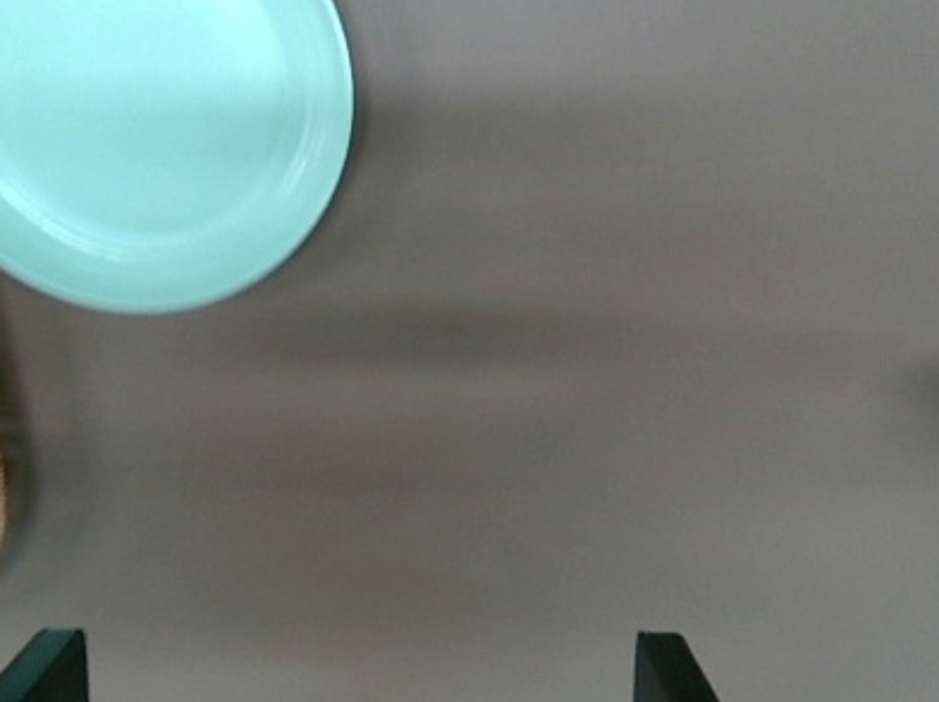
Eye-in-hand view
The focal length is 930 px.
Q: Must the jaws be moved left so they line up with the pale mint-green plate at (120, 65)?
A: yes
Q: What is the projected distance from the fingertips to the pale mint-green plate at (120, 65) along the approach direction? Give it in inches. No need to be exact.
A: 10 in
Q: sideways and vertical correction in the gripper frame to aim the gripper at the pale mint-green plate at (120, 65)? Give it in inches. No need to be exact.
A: left by 5 in, up by 6 in
